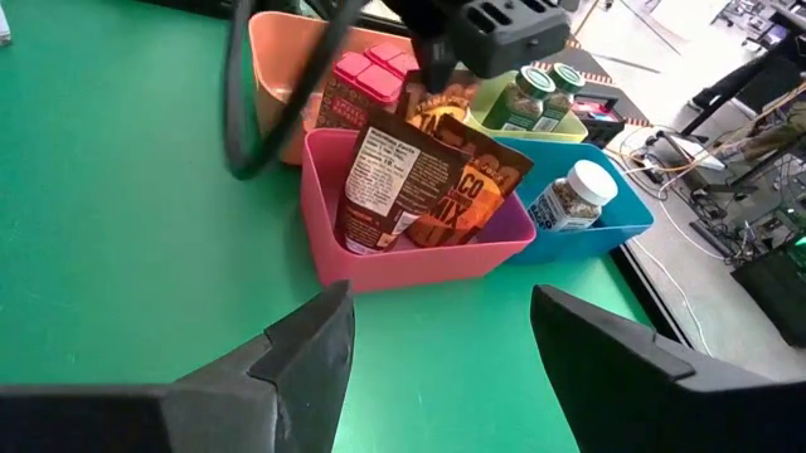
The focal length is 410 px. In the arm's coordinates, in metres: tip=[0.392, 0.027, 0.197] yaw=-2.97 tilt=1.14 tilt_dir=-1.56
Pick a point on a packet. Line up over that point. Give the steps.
Packet: pixel (407, 167)
Spot straight below the gripper: below the picture
Gap right in the picture ≈ 0.021 m
Gap up in the picture ≈ 0.178 m
Picture right, in the arm's axes = (cos(yaw), sin(yaw)) = (cos(-2.97), sin(-2.97)) = (-0.985, -0.171)
Picture up, in the arm's axes = (-sin(yaw), cos(yaw)) = (0.171, -0.985)
Move = gap right · picture right + gap up · picture up = 0.021 · (-0.985, -0.171) + 0.178 · (0.171, -0.985) = (0.010, -0.179) m
Target = tip + move = (0.392, 0.027) + (0.010, -0.179) = (0.402, -0.152) m
Length of the move = √(0.010² + (-0.179)²) = 0.179 m
Lined up before the move (within 0.02 m)? 0.179 ≥ 0.02, so no
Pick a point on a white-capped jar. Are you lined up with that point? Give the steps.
White-capped jar: pixel (567, 208)
Spot straight below the gripper: below the picture
Gap right in the picture ≈ 0.180 m
Gap up in the picture ≈ 0.208 m
Picture right, in the arm's axes = (cos(yaw), sin(yaw)) = (cos(-2.97), sin(-2.97)) = (-0.985, -0.171)
Picture up, in the arm's axes = (-sin(yaw), cos(yaw)) = (0.171, -0.985)
Move = gap right · picture right + gap up · picture up = 0.180 · (-0.985, -0.171) + 0.208 · (0.171, -0.985) = (-0.142, -0.236) m
Target = tip + move = (0.392, 0.027) + (-0.142, -0.236) = (0.250, -0.209) m
Length of the move = √((-0.142)² + (-0.236)²) = 0.275 m
Lined up (within 0.02 m)? 0.275 ≥ 0.02, so no
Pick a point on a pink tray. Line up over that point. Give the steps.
Pink tray: pixel (409, 266)
Spot straight below the gripper: below the picture
Gap right in the picture ≈ 0.042 m
Gap up in the picture ≈ 0.131 m
Picture right, in the arm's axes = (cos(yaw), sin(yaw)) = (cos(-2.97), sin(-2.97)) = (-0.985, -0.171)
Picture up, in the arm's axes = (-sin(yaw), cos(yaw)) = (0.171, -0.985)
Move = gap right · picture right + gap up · picture up = 0.042 · (-0.985, -0.171) + 0.131 · (0.171, -0.985) = (-0.019, -0.136) m
Target = tip + move = (0.392, 0.027) + (-0.019, -0.136) = (0.373, -0.109) m
Length of the move = √((-0.019)² + (-0.136)²) = 0.137 m
Lined up before the move (within 0.02 m)? 0.137 ≥ 0.02, so no
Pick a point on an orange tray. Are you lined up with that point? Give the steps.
Orange tray: pixel (283, 33)
Spot straight below the gripper: below the picture
Gap right in the picture ≈ -0.107 m
Gap up in the picture ≈ 0.356 m
Picture right, in the arm's axes = (cos(yaw), sin(yaw)) = (cos(-2.97), sin(-2.97)) = (-0.985, -0.171)
Picture up, in the arm's axes = (-sin(yaw), cos(yaw)) = (0.171, -0.985)
Move = gap right · picture right + gap up · picture up = -0.107 · (-0.985, -0.171) + 0.356 · (0.171, -0.985) = (0.166, -0.332) m
Target = tip + move = (0.392, 0.027) + (0.166, -0.332) = (0.558, -0.305) m
Length of the move = √(0.166² + (-0.332)²) = 0.371 m
Lined up (within 0.02 m)? 0.371 ≥ 0.02, so no
